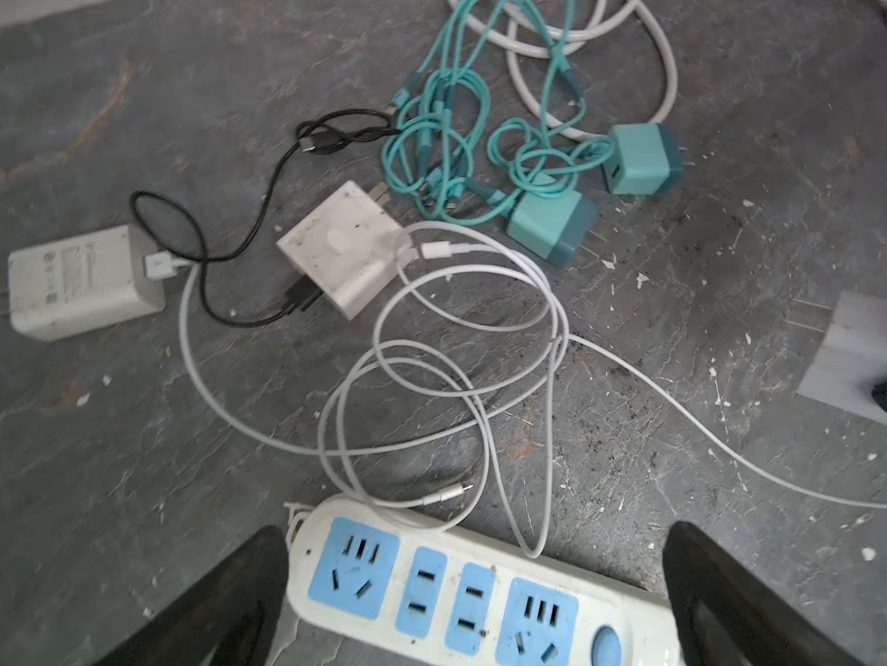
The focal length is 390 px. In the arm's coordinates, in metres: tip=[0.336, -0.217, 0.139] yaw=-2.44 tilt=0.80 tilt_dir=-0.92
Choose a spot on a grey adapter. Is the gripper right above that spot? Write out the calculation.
Grey adapter: at (82, 282)
Going straight down, the gripper lands at: (463, 509)
Offset right in the image ≈ -0.205 m
Offset up in the image ≈ 0.109 m
Image right, in the arm's axes = (cos(yaw), sin(yaw)) = (cos(-2.44), sin(-2.44)) = (-0.764, -0.645)
Image up, in the arm's axes = (-sin(yaw), cos(yaw)) = (0.645, -0.764)
Move = offset right × image right + offset up × image up = -0.205 × (-0.764, -0.645) + 0.109 × (0.645, -0.764) = (0.227, 0.049) m
Goal = tip + move = (0.336, -0.217) + (0.227, 0.049) = (0.563, -0.168) m
Distance to move = √(0.227² + 0.049²) = 0.232 m
Lined up (within 0.02 m)? 0.232 ≥ 0.02, so no
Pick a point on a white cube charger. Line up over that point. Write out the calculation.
White cube charger: at (343, 246)
Going straight down, the gripper lands at: (463, 509)
Offset right in the image ≈ -0.069 m
Offset up in the image ≈ 0.132 m
Image right, in the arm's axes = (cos(yaw), sin(yaw)) = (cos(-2.44), sin(-2.44)) = (-0.764, -0.645)
Image up, in the arm's axes = (-sin(yaw), cos(yaw)) = (0.645, -0.764)
Move = offset right × image right + offset up × image up = -0.069 × (-0.764, -0.645) + 0.132 × (0.645, -0.764) = (0.138, -0.056) m
Goal = tip + move = (0.336, -0.217) + (0.138, -0.056) = (0.474, -0.273) m
Distance to move = √(0.138² + (-0.056)²) = 0.149 m
Already lined up (within 0.02 m)? 0.149 ≥ 0.02, so no
